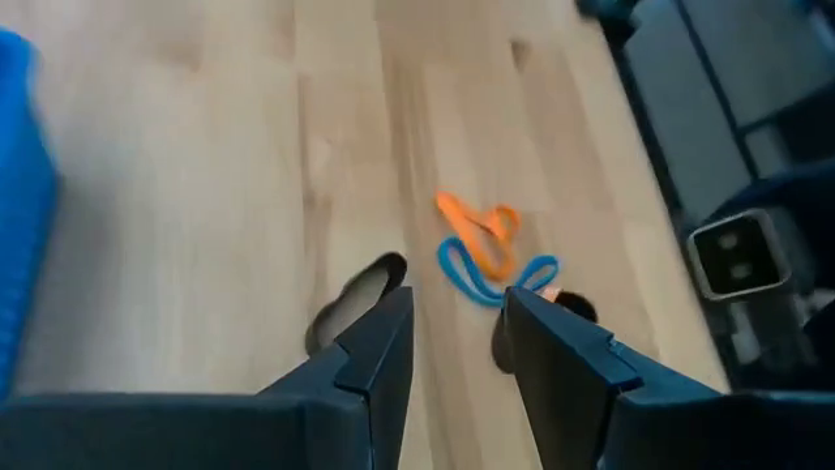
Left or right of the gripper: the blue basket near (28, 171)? left
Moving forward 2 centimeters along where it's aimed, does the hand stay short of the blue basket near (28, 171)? yes
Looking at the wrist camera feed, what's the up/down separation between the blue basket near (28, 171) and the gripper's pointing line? 2.9 centimeters up
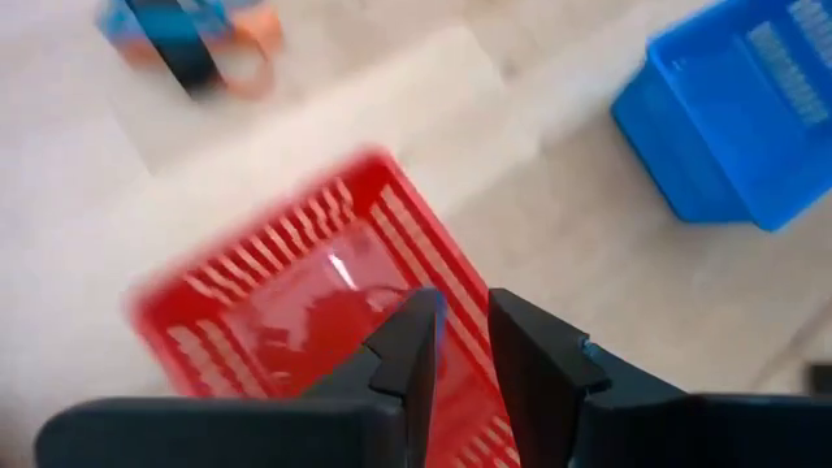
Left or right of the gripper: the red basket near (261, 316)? left
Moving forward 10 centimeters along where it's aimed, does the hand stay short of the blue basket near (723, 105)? yes
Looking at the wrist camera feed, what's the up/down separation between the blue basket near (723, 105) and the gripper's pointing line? 4.3 centimeters up
